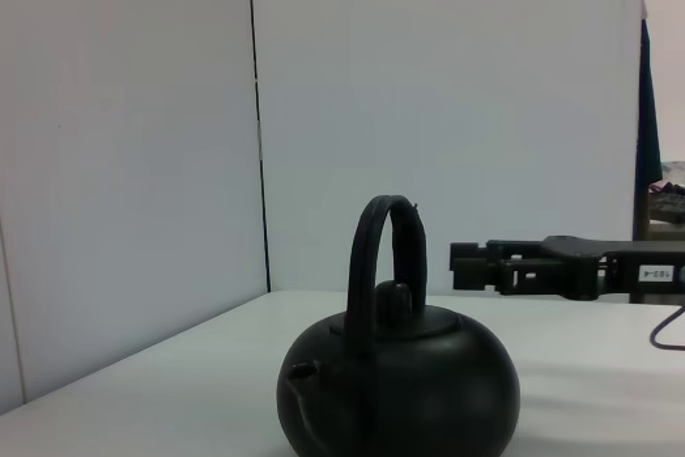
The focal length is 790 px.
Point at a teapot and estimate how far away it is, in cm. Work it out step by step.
Pixel: (399, 389)
Edge pixels: (282, 428), (461, 315)
Size in pixels = sqrt((461 - 282)^2 + (428 - 315)^2) = 212 px
Real size ≈ 11.7 cm
Distance from the camera = focal length * real size / size in pixels = 790 * 11.7 / 212 = 43.6 cm
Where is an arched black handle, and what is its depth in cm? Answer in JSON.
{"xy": [411, 238], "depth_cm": 46.0}
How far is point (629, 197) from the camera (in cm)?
79.1
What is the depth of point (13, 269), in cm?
62.2
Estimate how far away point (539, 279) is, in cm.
45.4
